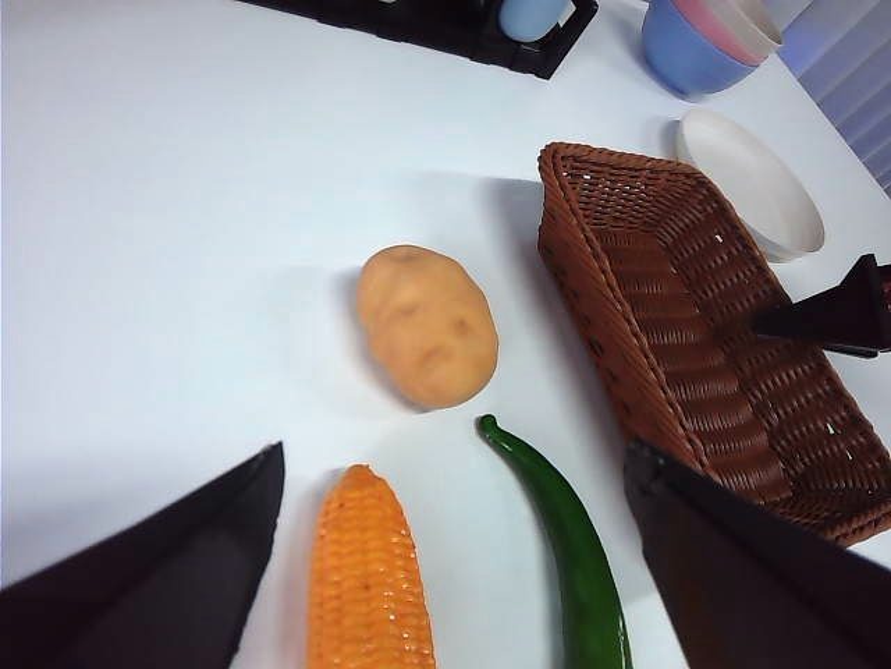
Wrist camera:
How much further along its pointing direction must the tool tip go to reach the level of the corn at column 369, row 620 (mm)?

64 millimetres.

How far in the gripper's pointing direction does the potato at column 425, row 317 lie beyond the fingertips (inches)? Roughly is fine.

7 inches.

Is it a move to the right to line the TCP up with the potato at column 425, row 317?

No.

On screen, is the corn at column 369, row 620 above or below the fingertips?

Below.

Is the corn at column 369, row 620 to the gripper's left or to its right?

Left.

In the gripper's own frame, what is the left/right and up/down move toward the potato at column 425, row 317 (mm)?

15 millimetres to the left, 25 millimetres down.

